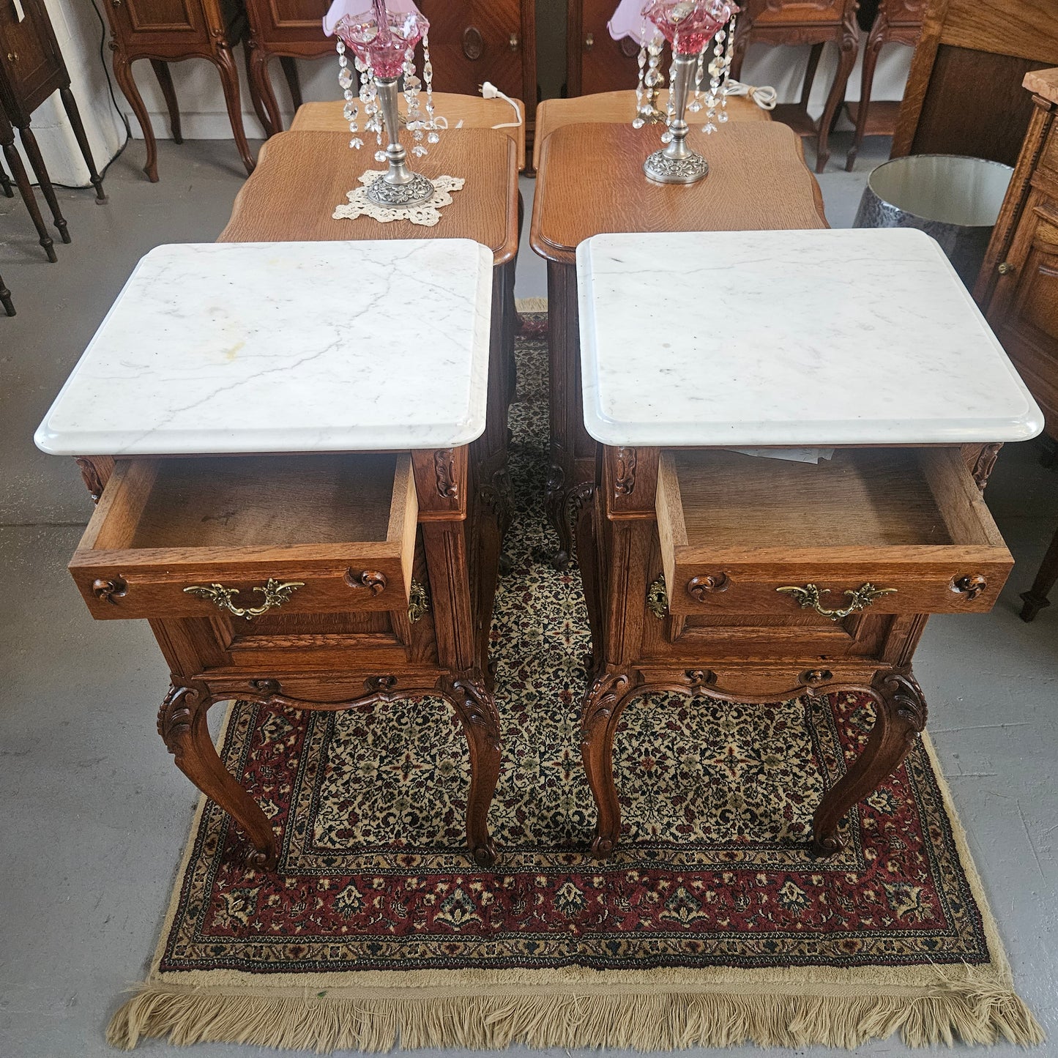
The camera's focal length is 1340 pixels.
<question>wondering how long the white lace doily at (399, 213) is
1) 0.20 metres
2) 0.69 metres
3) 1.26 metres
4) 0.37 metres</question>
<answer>1) 0.20 metres</answer>
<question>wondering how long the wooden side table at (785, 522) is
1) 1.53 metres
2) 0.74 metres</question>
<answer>2) 0.74 metres</answer>
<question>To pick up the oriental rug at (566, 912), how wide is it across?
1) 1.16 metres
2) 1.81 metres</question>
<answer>1) 1.16 metres</answer>
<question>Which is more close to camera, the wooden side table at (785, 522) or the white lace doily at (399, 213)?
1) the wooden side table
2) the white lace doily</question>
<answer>1) the wooden side table</answer>
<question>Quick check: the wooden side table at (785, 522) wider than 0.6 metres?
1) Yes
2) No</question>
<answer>2) No</answer>
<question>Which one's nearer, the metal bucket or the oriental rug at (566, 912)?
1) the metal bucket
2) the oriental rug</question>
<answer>2) the oriental rug</answer>
